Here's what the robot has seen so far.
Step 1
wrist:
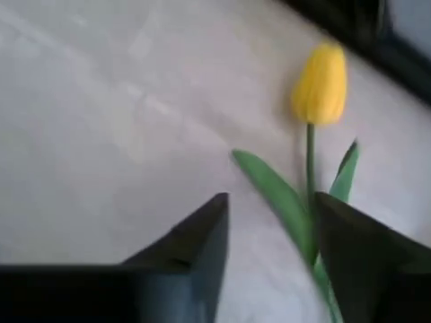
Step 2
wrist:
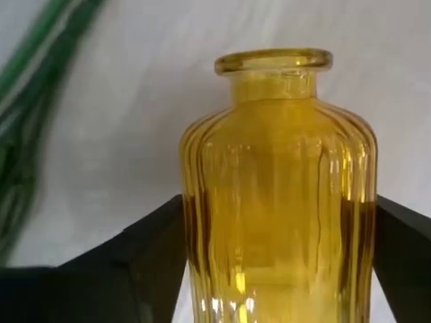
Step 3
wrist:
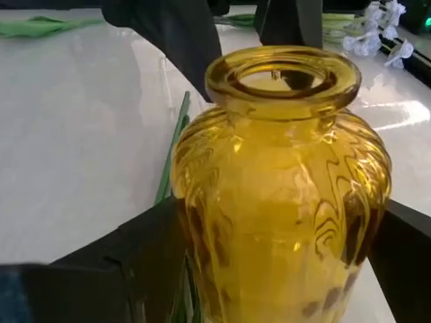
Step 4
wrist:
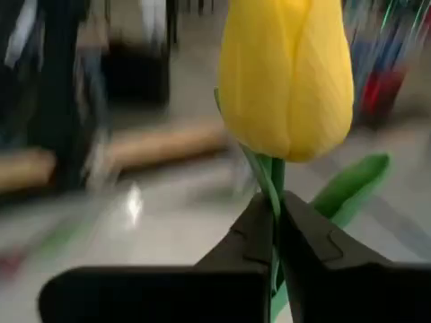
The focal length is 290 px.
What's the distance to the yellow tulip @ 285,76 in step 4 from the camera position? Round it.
8 centimeters
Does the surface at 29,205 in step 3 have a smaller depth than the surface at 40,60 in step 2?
no
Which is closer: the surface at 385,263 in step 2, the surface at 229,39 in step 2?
the surface at 385,263 in step 2
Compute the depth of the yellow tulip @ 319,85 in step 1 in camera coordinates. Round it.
19 centimeters
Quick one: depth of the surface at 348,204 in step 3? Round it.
8 centimeters
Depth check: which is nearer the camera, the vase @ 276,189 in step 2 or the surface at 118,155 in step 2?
the vase @ 276,189 in step 2
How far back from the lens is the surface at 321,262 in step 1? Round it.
21 centimeters
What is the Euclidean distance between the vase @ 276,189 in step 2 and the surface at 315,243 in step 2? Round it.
2 centimeters
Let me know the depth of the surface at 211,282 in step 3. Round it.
10 centimeters
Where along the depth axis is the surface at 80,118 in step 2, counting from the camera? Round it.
13 centimeters
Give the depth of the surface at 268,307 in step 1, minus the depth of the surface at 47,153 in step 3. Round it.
-4 centimeters
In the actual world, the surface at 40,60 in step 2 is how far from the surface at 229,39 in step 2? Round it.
8 centimeters
